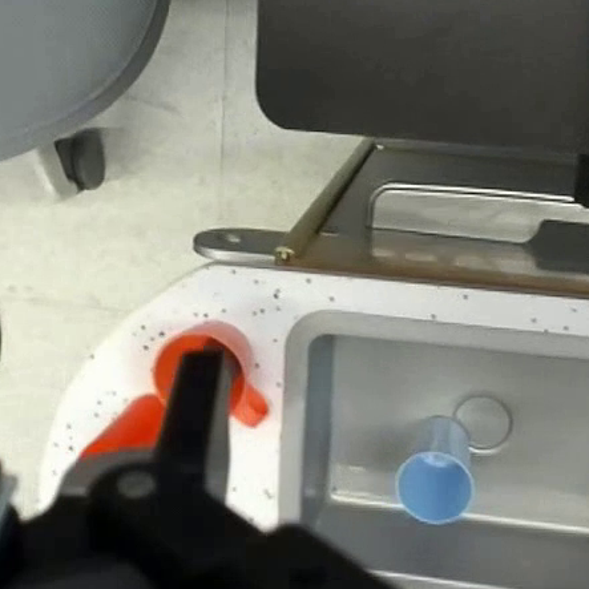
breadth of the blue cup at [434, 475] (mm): 47
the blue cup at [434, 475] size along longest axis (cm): 7.4
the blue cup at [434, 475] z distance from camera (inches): 24.8
